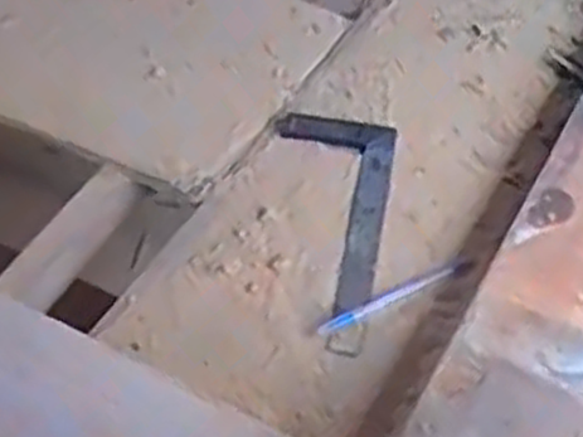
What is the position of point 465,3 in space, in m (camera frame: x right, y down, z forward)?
(0.189, -0.232, 1.016)

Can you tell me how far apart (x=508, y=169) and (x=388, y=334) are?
23.2 cm

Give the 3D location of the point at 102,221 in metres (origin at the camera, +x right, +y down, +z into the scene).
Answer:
(-0.155, 0.003, 0.802)

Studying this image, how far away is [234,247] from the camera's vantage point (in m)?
0.76

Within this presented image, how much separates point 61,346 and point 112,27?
0.49 metres

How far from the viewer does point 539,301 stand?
70.5cm

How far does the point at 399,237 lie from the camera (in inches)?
30.65

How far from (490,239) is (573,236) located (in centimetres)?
7.0

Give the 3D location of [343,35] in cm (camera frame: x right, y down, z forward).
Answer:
(5.5, -18.6, 97.7)

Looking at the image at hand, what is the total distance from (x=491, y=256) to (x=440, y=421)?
0.17 meters

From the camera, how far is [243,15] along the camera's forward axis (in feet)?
3.19

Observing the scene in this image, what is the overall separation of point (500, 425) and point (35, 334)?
27.7 centimetres

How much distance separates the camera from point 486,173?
2.779 ft

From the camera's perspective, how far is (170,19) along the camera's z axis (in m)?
0.97

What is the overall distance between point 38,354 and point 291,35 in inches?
20.37

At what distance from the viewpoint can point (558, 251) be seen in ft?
2.44

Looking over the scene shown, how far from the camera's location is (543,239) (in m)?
0.75

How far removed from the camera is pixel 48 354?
1.780ft
